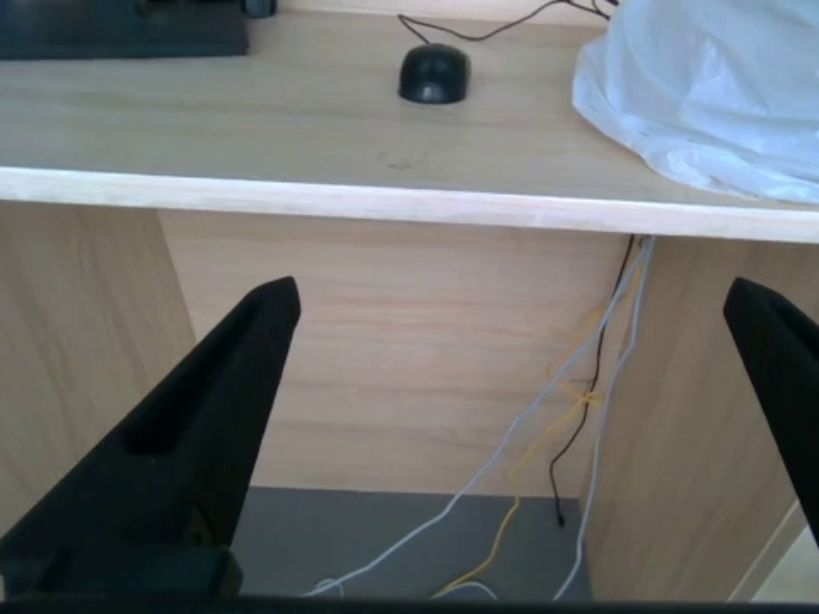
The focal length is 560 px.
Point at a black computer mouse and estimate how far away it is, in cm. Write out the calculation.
Location: (435, 62)
Edges: (401, 74), (468, 74)
Span in pixels = 468 - 401 = 67 px
Real span ≈ 5.0 cm
Distance from the camera = focal length * real span / span in pixels = 560 * 5.0 / 67 = 41.8 cm
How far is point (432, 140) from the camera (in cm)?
34.9
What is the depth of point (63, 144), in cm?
31.2
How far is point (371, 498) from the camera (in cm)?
119.8
